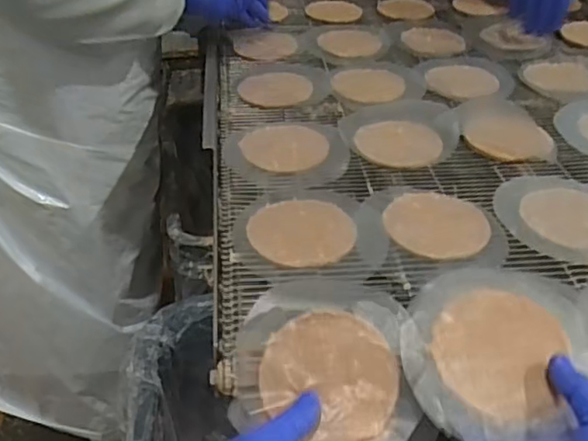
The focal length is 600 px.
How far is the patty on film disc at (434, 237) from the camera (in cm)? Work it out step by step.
Edge pixels: (358, 223), (507, 257)
Actual size ≈ 12.7 cm
Size in the image = √((507 − 358)² + (257 − 223)²) = 153 px
Distance = focal length × actual size ÷ size in the image = 600 × 12.7 ÷ 153 = 49.8 cm
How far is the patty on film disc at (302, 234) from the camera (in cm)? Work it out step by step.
Edge pixels: (231, 237), (386, 235)
Actual size ≈ 12.7 cm
Size in the image = √((386 − 231)² + (237 − 235)²) = 155 px
Distance = focal length × actual size ÷ size in the image = 600 × 12.7 ÷ 155 = 49.2 cm
